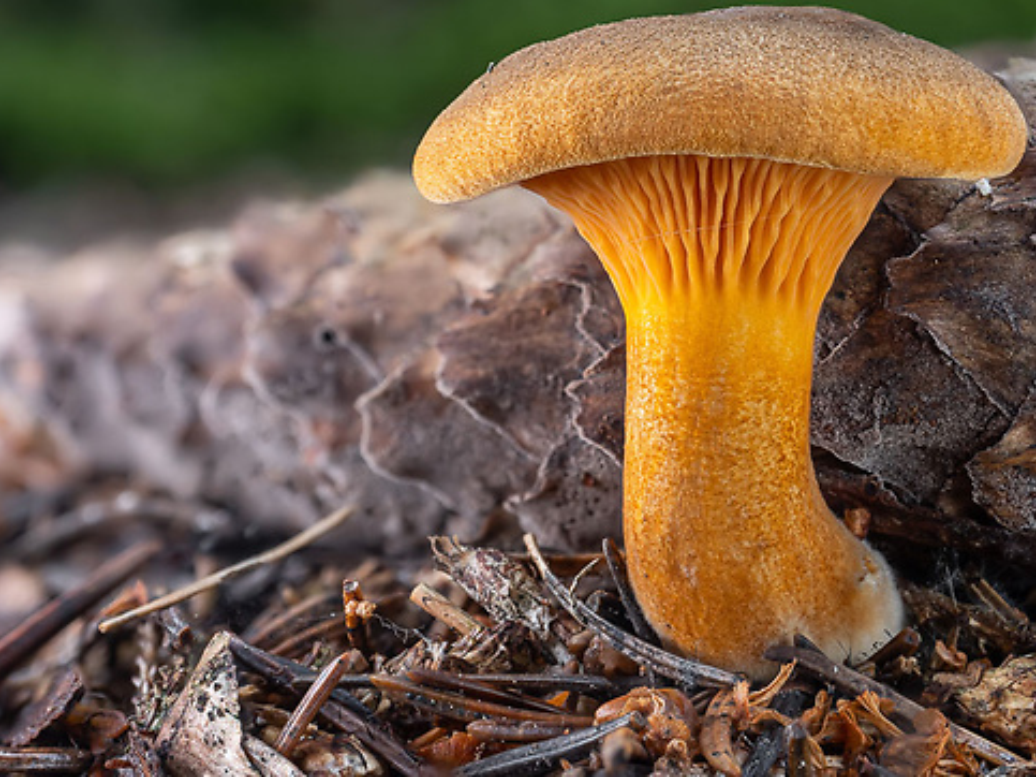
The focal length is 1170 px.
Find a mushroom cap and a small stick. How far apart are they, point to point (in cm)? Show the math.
Mushroom cap: at (723, 101), depth: about 6.3 cm
Small stick: at (886, 694), depth: about 7.2 cm
Gap across the image: about 3.6 cm
Depth gap = 7.2 - 6.3 = 0.9 cm
Distance = sqrt(gap across the image^2 + depth gap^2) = sqrt(3.6^2 + 0.9^2) = 3.7 cm
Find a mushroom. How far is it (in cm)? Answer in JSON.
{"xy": [730, 277], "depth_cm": 7.4}
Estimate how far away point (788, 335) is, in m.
0.076
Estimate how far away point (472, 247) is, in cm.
9.9
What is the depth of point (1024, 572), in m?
0.082
